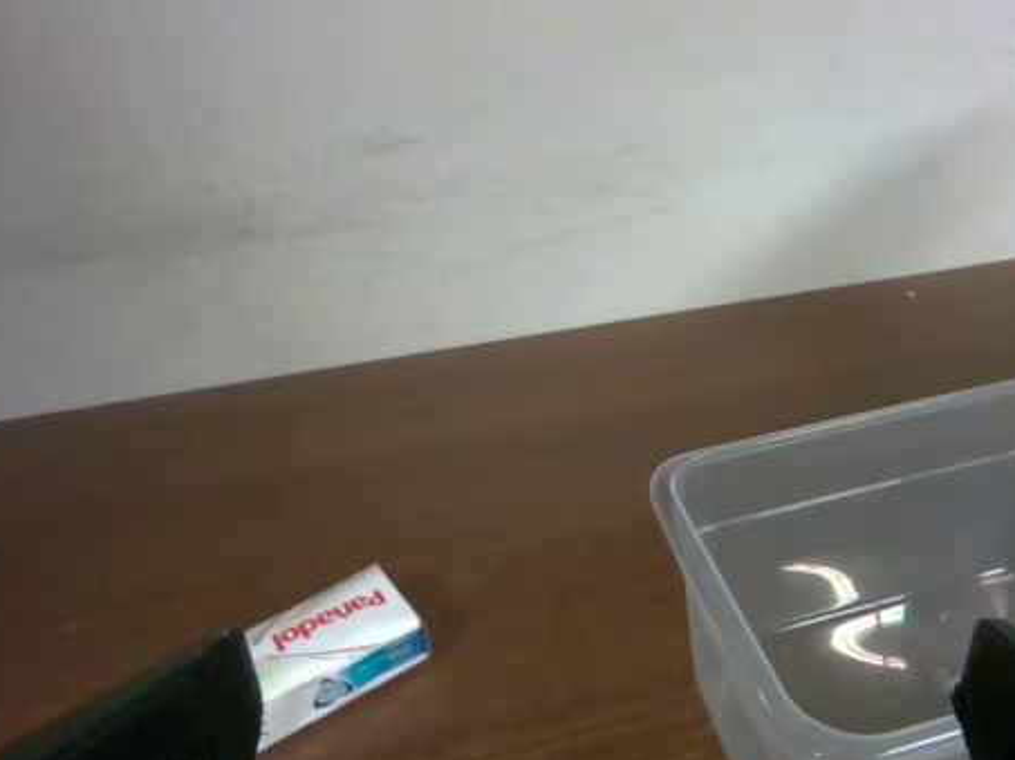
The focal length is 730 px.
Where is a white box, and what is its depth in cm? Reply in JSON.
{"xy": [348, 640], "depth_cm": 29.9}
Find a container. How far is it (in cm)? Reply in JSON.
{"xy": [874, 527], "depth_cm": 30.0}
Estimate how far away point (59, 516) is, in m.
0.448
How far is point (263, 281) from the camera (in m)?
0.562
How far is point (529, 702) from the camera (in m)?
0.298
